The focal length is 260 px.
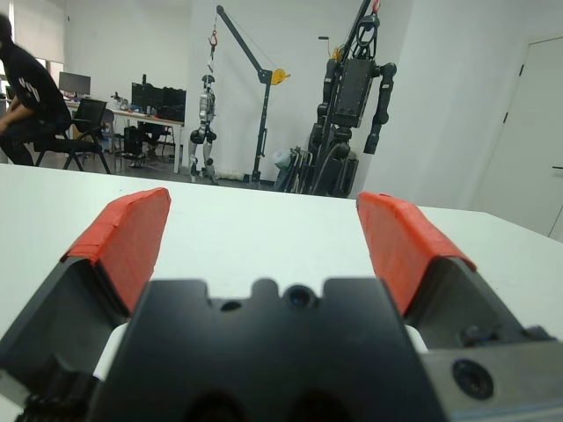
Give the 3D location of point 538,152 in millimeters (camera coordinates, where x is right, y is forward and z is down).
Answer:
(2627, 2459, -659)

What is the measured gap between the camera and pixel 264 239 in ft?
1.292

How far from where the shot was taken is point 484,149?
2982 mm

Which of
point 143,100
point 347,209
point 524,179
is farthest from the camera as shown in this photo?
point 143,100

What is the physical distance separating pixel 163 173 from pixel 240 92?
132.9 centimetres

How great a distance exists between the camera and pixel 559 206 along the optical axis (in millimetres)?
2243

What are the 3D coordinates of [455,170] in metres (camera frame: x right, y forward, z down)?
(2.204, 3.052, -0.582)

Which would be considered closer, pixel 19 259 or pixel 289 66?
pixel 19 259

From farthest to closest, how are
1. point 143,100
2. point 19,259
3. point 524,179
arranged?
point 143,100 → point 524,179 → point 19,259

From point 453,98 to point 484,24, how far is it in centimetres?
75.3

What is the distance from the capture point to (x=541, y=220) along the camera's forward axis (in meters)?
2.372

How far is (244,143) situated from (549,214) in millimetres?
3094

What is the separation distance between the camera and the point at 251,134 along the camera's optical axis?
3.223 m

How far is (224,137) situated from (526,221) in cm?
326.4

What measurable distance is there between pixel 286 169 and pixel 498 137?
2.387 m

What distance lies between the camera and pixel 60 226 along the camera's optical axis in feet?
1.025

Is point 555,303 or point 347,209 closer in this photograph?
point 555,303

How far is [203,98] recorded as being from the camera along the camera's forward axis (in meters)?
2.722

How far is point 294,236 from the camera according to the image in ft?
1.396

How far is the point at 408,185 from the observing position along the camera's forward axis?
3081 mm

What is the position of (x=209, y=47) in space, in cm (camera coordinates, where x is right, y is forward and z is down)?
(-59.5, 286.2, -187.9)

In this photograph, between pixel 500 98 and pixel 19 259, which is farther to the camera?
pixel 500 98

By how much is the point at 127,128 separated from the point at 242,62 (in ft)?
5.391
